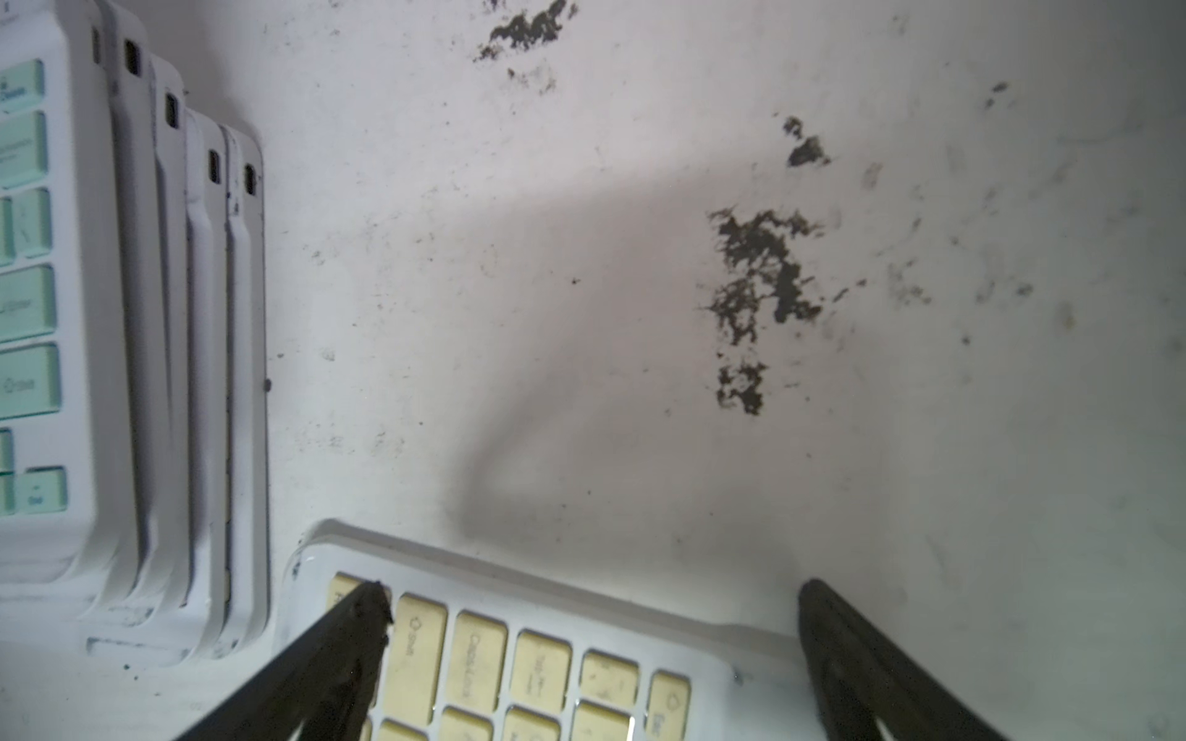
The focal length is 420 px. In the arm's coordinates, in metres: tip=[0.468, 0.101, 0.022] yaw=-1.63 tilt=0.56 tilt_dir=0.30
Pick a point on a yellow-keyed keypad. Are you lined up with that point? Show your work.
Yellow-keyed keypad: at (479, 636)
Going straight down, the gripper lands at: (601, 582)
Error right in the picture ≈ -0.033 m
Error up in the picture ≈ -0.017 m
Picture right, in the arm's axes = (cos(yaw), sin(yaw)) = (cos(-1.63), sin(-1.63)) = (-0.059, -0.998)
Picture up, in the arm's axes = (-sin(yaw), cos(yaw)) = (0.998, -0.059)
Move = error right · picture right + error up · picture up = -0.033 · (-0.059, -0.998) + (-0.017) · (0.998, -0.059) = (-0.015, 0.034) m
New position = tip + move = (0.468, 0.101) + (-0.015, 0.034) = (0.453, 0.135) m
Distance to move = √((-0.015)² + 0.034²) = 0.037 m
Lined up (within 0.02 m)? 0.037 ≥ 0.02, so no
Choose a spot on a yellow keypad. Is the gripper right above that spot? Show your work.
Yellow keypad: at (541, 654)
Going straight down, the gripper lands at: (601, 582)
Error right in the picture ≈ -0.016 m
Error up in the picture ≈ -0.019 m
Picture right, in the arm's axes = (cos(yaw), sin(yaw)) = (cos(-1.63), sin(-1.63)) = (-0.059, -0.998)
Picture up, in the arm's axes = (-sin(yaw), cos(yaw)) = (0.998, -0.059)
Move = error right · picture right + error up · picture up = -0.016 · (-0.059, -0.998) + (-0.019) · (0.998, -0.059) = (-0.018, 0.017) m
New position = tip + move = (0.468, 0.101) + (-0.018, 0.017) = (0.450, 0.118) m
Distance to move = √((-0.018)² + 0.017²) = 0.025 m
Lined up (within 0.02 m)? 0.025 ≥ 0.02, so no
